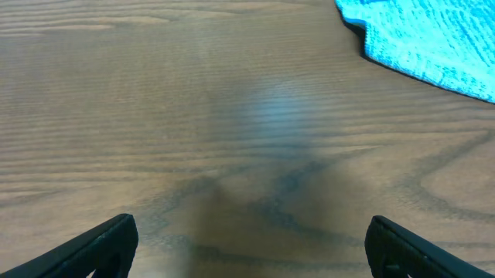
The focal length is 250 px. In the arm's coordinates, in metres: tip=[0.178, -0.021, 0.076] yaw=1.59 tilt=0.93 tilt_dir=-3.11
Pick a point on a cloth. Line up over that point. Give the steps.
Cloth: at (430, 38)
Going straight down, the gripper lands at: (248, 245)
Error right in the image ≈ 0.188 m
Error up in the image ≈ 0.200 m
Image right, in the arm's axes = (cos(yaw), sin(yaw)) = (cos(1.59), sin(1.59)) = (-0.019, 1.000)
Image up, in the arm's axes = (-sin(yaw), cos(yaw)) = (-1.000, -0.019)
Move = error right × image right + error up × image up = 0.188 × (-0.019, 1.000) + 0.200 × (-1.000, -0.019) = (-0.204, 0.184) m
Goal = tip + move = (0.178, -0.021) + (-0.204, 0.184) = (-0.026, 0.163) m
Length of the move = √((-0.204)² + 0.184²) = 0.275 m
Lined up to begin with (within 0.02 m)? 0.275 ≥ 0.02, so no
